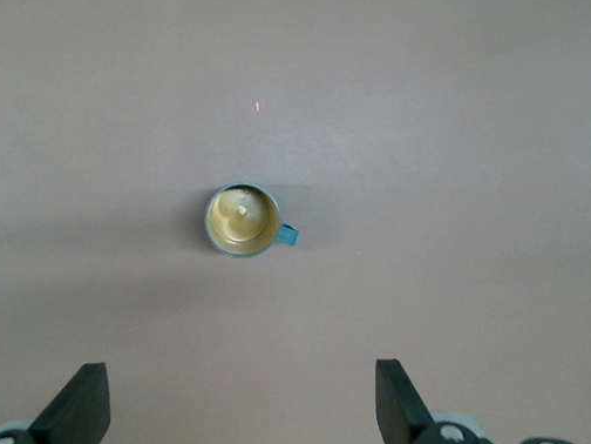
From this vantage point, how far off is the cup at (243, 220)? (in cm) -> Around 57.6 cm.
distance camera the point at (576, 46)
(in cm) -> Around 61.6 cm.
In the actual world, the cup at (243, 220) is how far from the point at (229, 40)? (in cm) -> Around 22.6 cm.
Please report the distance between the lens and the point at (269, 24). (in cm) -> Around 55.9 cm.
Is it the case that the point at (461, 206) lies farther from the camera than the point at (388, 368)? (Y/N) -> Y.
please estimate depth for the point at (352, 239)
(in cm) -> Around 60.0 cm.
